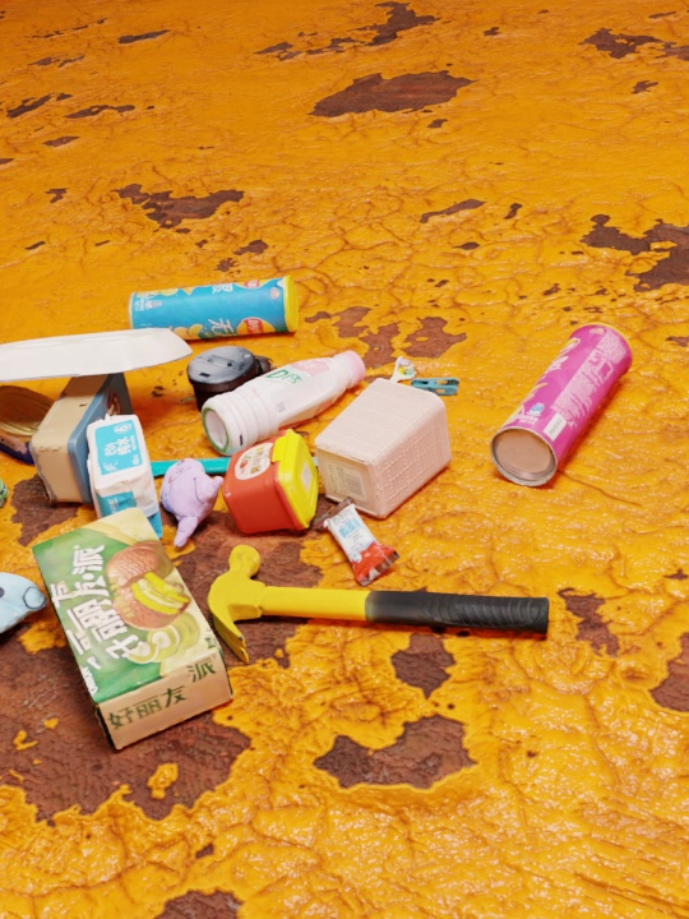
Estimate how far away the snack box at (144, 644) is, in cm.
104.7
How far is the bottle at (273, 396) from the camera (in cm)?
130.8
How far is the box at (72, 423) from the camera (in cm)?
129.3
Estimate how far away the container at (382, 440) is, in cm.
117.0
